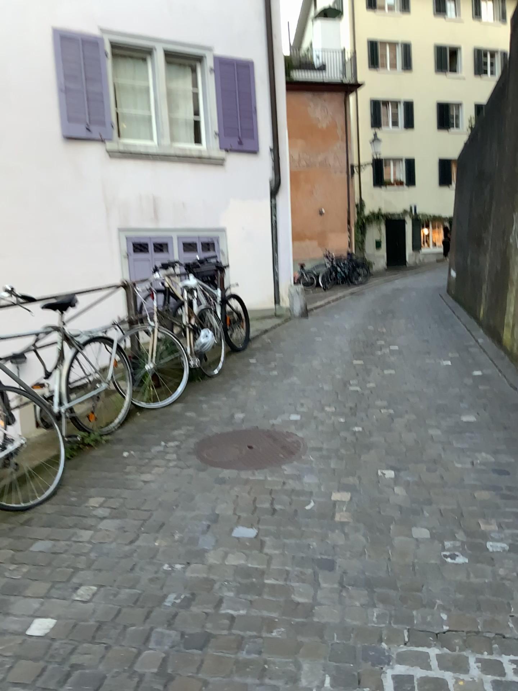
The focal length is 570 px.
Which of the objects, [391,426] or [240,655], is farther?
[391,426]

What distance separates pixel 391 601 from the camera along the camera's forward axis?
82.2 inches

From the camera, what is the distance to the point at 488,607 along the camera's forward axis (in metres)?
2.04

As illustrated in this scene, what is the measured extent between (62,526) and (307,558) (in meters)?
1.19

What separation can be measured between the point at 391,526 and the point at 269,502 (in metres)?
0.62

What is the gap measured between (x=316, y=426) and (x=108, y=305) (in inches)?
68.7

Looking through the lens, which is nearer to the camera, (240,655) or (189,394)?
(240,655)

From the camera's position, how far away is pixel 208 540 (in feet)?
8.40

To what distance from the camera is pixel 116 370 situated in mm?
4215

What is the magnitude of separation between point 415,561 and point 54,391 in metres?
2.33

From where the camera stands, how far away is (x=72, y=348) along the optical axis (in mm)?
3760

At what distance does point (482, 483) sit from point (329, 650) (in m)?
1.49

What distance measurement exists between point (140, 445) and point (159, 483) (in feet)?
2.09

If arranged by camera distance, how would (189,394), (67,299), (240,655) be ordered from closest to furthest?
(240,655), (67,299), (189,394)

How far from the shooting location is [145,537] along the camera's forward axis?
2.61 metres

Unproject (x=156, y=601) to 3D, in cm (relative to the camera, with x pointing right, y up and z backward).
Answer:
(-38, -98, -214)

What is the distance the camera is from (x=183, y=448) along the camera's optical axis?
3711 mm

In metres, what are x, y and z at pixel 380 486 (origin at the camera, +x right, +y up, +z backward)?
(0.65, -0.78, -3.03)

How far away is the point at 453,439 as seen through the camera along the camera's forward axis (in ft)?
11.8

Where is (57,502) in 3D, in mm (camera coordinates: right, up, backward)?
(-1045, -852, -2982)

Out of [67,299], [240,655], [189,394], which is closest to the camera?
[240,655]

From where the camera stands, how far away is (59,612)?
211cm
